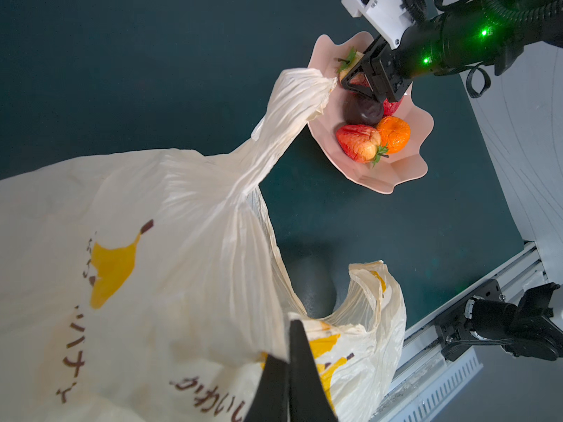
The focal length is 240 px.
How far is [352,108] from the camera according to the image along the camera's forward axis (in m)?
0.379

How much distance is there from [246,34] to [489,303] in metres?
0.581

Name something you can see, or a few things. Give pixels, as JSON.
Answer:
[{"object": "plastic bag", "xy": [158, 204]}]

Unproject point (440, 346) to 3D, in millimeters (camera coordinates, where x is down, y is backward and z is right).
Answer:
(220, -405, 276)

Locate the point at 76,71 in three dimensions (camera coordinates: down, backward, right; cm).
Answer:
(-14.9, -27.3, -23.3)

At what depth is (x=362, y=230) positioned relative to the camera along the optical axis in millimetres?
383

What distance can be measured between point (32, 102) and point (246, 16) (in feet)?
0.974

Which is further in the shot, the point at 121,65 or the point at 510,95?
the point at 510,95

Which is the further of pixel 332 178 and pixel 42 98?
pixel 332 178

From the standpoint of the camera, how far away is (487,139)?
0.595 meters

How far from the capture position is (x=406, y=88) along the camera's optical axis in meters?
0.297

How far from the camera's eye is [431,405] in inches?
14.90

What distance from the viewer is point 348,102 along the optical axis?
0.386m

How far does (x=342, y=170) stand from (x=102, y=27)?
1.131 feet

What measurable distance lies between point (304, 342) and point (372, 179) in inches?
12.66

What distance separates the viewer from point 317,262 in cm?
34.5

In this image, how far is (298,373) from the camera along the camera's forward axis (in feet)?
0.228
